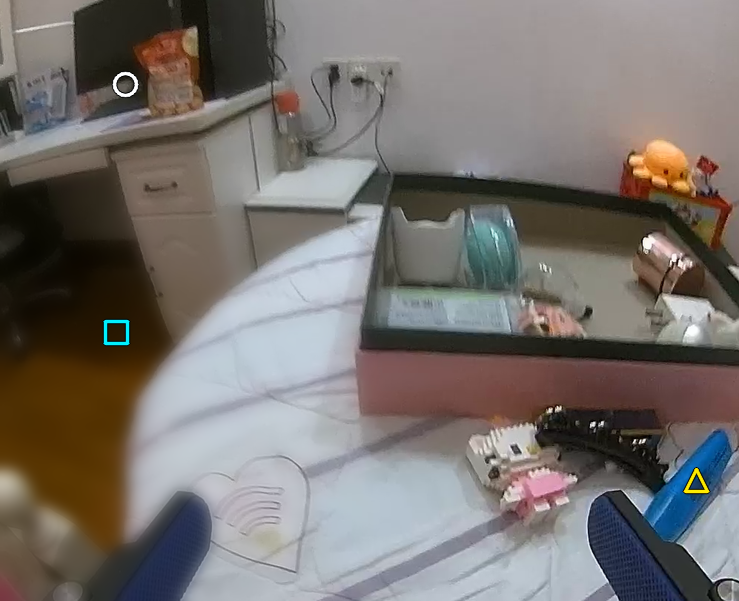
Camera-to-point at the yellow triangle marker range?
approx. 17.7 centimetres
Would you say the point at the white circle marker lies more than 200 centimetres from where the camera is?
no
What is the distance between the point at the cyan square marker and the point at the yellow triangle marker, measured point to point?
approx. 169.0 centimetres
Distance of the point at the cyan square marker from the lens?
approx. 147.3 centimetres
